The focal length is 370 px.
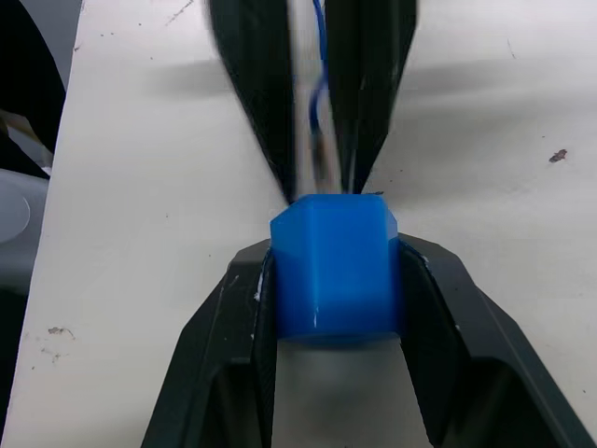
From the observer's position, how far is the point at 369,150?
8.3cm

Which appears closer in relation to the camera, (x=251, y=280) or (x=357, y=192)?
(x=251, y=280)

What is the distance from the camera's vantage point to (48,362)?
9.5cm

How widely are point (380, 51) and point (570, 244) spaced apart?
0.258 ft

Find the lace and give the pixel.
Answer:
(314, 105)

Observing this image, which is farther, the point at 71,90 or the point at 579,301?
the point at 71,90

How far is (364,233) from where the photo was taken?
7.8 centimetres

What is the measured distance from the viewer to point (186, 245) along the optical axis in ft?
0.356

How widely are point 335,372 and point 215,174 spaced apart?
0.229 ft

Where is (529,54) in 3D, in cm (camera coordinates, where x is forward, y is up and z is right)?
(13.4, 6.2, 8.6)

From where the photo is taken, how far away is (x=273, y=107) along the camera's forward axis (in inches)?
3.09

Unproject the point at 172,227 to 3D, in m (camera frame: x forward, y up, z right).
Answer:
(0.111, -0.002, -0.038)

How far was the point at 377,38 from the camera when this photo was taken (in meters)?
0.078

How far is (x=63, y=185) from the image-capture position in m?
0.118

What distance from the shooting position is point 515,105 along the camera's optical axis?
0.411 feet

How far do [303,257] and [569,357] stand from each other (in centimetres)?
7.5

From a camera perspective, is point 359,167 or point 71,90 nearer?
point 359,167

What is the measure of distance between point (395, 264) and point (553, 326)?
52 mm
